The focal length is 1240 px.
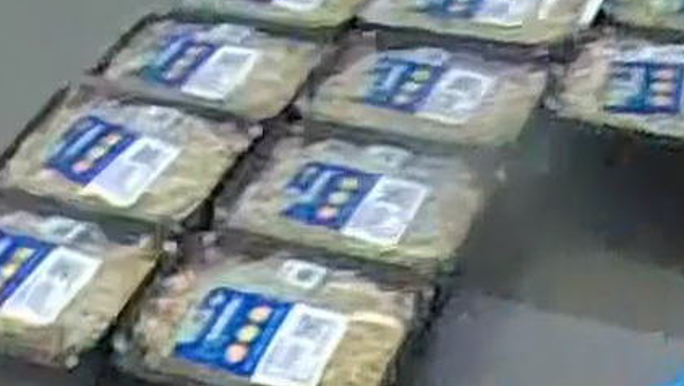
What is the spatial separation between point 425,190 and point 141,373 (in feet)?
0.728

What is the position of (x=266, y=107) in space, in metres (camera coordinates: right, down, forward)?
(-0.058, -0.066, 0.971)

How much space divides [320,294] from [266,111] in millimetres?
217

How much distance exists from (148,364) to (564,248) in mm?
288

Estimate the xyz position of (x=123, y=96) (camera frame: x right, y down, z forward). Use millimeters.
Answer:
(-170, -76, 991)

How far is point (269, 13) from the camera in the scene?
1.066 meters

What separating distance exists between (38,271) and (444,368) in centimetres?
28.3

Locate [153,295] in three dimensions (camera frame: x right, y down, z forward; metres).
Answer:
(-0.124, 0.068, 0.832)

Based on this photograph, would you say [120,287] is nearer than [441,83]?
Yes

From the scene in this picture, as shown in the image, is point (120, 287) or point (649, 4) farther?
point (649, 4)

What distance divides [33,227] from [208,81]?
0.614ft

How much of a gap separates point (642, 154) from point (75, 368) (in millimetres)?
406

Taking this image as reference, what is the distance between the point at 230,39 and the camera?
1039mm

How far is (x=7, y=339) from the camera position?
2.743 feet

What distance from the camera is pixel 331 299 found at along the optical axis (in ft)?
2.619

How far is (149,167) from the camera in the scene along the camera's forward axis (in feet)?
3.052

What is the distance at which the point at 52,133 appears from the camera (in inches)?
38.41

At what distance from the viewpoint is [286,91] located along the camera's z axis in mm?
984

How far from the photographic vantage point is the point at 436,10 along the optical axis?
1007 mm

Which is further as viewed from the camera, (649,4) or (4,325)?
(649,4)

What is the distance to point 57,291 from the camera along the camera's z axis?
838 mm
